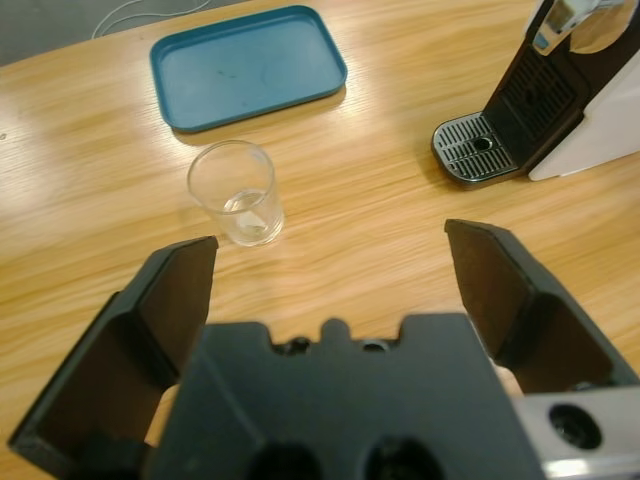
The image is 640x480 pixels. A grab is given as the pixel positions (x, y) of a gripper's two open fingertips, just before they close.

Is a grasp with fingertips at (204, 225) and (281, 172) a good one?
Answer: Yes

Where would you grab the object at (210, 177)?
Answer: [[193, 213], [282, 172]]

